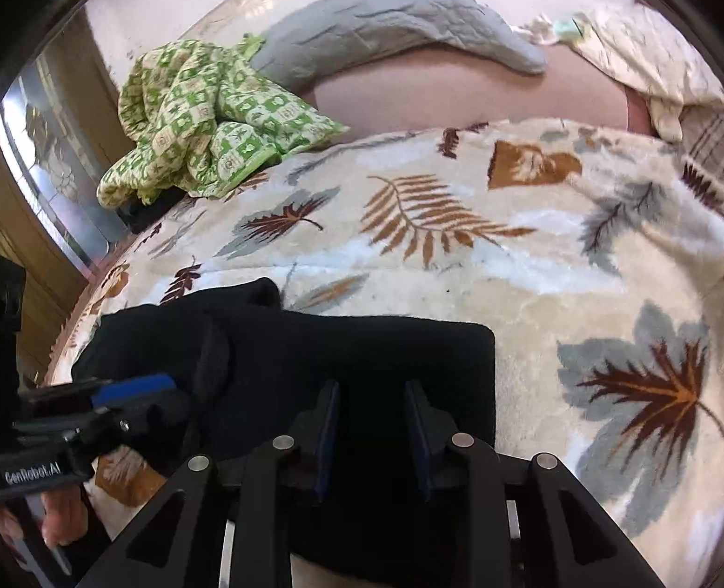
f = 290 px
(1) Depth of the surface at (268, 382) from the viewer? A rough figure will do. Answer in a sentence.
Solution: Measured from the camera, the surface at (268, 382) is 5 in away.
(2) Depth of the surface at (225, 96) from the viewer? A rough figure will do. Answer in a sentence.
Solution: Measured from the camera, the surface at (225, 96) is 17 in away.
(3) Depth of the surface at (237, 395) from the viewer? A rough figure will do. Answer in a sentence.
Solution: Measured from the camera, the surface at (237, 395) is 5 in away.
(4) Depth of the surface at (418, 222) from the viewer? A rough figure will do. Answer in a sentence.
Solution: Measured from the camera, the surface at (418, 222) is 10 in away.
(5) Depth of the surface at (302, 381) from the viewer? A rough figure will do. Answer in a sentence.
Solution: Measured from the camera, the surface at (302, 381) is 5 in away.
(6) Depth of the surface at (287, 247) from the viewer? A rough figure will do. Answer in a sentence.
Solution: Measured from the camera, the surface at (287, 247) is 11 in away.
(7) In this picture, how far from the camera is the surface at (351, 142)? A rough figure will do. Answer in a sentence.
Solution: The range from the camera to the surface at (351, 142) is 19 in.
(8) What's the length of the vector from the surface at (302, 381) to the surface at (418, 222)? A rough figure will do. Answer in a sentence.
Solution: The Euclidean distance from the surface at (302, 381) to the surface at (418, 222) measures 7 in.
